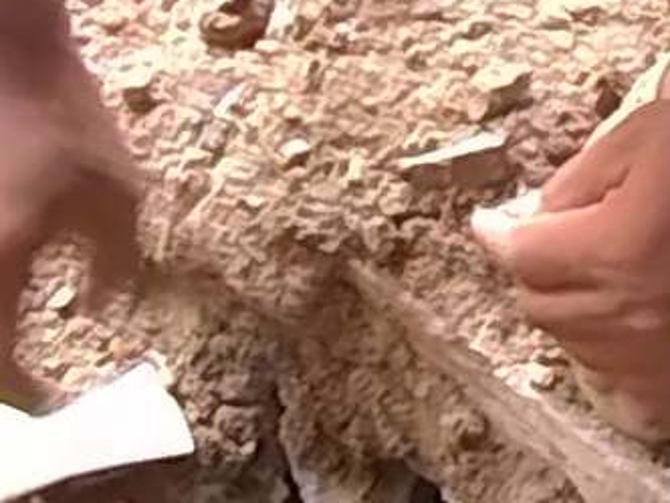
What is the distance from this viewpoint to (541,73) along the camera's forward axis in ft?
1.795

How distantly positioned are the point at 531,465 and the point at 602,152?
14.9 centimetres

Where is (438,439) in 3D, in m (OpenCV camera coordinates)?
(0.046, 0.082, 0.581)

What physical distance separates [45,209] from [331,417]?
0.571ft

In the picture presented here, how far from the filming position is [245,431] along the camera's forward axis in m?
0.635

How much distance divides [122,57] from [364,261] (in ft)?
0.597

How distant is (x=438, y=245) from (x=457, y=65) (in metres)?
0.079

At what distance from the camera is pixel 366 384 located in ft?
1.963

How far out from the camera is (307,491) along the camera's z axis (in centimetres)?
62.1

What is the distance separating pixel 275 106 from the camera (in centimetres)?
60.4

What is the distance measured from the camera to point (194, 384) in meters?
0.640

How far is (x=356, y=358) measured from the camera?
23.41 inches

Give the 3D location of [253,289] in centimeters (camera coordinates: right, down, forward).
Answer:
(-3.4, 1.7, 59.7)

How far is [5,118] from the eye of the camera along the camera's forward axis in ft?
1.629

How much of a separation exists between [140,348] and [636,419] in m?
0.275

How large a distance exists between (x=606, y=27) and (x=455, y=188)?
99 mm

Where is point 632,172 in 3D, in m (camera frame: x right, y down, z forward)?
(0.096, -0.026, 0.419)

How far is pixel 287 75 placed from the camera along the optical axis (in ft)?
1.992
